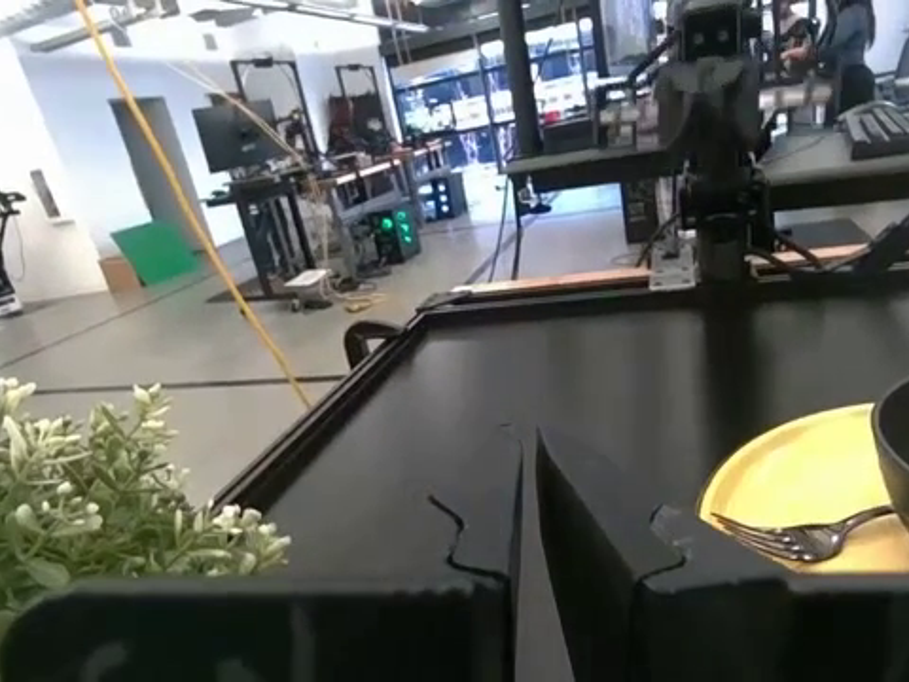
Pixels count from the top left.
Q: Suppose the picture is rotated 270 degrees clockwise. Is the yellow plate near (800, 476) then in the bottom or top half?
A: top
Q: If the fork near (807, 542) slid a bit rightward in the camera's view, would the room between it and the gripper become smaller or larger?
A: larger
